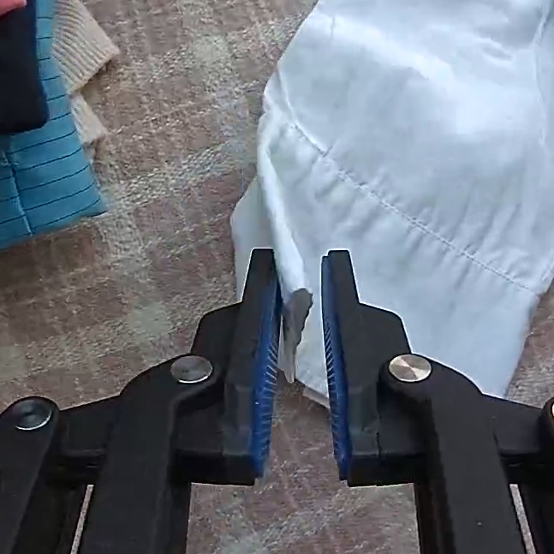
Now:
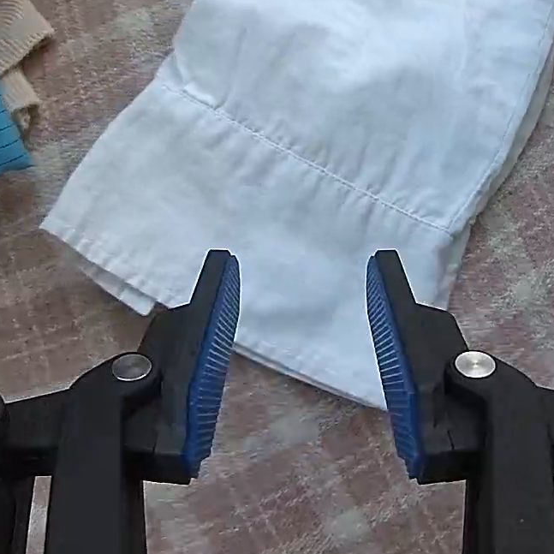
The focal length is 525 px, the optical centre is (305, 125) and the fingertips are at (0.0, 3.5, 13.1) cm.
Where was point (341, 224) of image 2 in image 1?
[438, 283]
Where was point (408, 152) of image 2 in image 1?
[501, 214]
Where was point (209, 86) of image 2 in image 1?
[318, 132]
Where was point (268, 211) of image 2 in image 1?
[369, 267]
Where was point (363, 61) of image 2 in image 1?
[458, 117]
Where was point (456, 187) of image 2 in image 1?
[542, 249]
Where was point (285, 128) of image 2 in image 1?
[389, 183]
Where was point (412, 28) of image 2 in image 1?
[494, 88]
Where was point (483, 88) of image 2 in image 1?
out of view
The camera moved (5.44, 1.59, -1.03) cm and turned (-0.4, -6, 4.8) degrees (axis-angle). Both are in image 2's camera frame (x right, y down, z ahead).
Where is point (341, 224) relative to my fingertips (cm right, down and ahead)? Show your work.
Match in image 1: (438, 283)
Lens distortion: large, but it has little effect on this depth
With the camera's turn undone = (438, 283) rotated by (0.4, 6, -4.8) degrees = (511, 270)
Shift in x = 511 - 341 = 170 px
Pixels from centre = 511 - 305 = 206 px
Depth = (focal length · move right - pixels from centre · move ahead) / shift = (525 · 5.44 - 206 · (-1.03)) / 170 = (2856 - (-212.18)) / 170 = 3068.18 / 170 = 18.0 cm
Right of the camera = (x - centre x) · depth / focal length = (341 - 305) · 18.0 / 525 = 1.2 cm
Down from the camera = (y - centre y) · depth / focal length = (224 - 125) · 18.0 / 525 = 3.4 cm
From the fingertips = (right, down, depth) - fingertips = (1.2, 3.4, 18.0) - (0.0, 3.5, 13.1) = (1.2, -0.1, 4.9) cm
Between the fingers? no
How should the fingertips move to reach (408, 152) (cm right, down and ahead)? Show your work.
Match in image 1: (501, 214)
Lens distortion: large, but it has little effect on this depth
With the camera's turn undone = (501, 214) rotated by (0.4, 6, -4.8) degrees = (573, 195)
Shift in x = 573 - 408 = 165 px
Pixels from centre = 573 - 305 = 268 px
Depth = (focal length · move right - pixels from centre · move ahead) / shift = (525 · 5.44 - 268 · (-1.03)) / 165 = (2856 - (-276.04)) / 165 = 3132.04 / 165 = 19.0 cm
Right of the camera = (x - centre x) · depth / focal length = (408 - 305) · 19.0 / 525 = 3.7 cm
Down from the camera = (y - centre y) · depth / focal length = (152 - 125) · 19.0 / 525 = 1.0 cm
From the fingertips = (right, down, depth) - fingertips = (3.7, 1.0, 19.0) - (0.0, 3.5, 13.1) = (3.7, -2.5, 5.9) cm
Between the fingers? no
